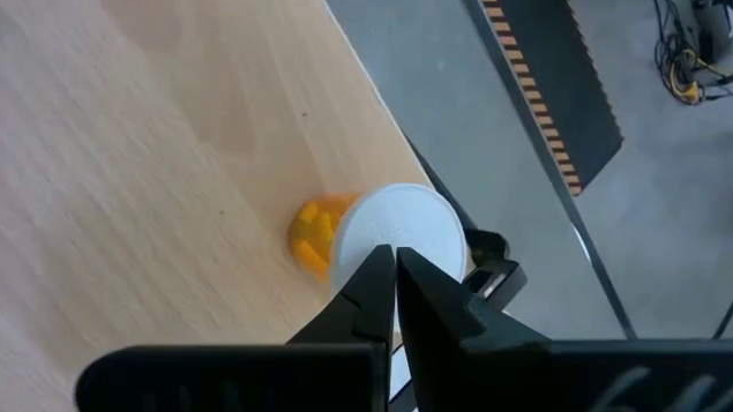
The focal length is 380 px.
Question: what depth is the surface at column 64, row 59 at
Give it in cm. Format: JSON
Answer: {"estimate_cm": 13.0}

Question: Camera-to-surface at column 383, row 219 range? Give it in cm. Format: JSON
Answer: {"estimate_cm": 11.5}

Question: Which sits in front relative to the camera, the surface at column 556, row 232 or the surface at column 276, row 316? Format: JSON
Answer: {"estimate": "surface at column 276, row 316"}

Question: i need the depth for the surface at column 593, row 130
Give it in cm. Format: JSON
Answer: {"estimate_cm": 177.1}

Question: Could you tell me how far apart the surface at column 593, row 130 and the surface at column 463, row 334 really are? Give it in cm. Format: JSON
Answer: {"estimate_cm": 204.7}

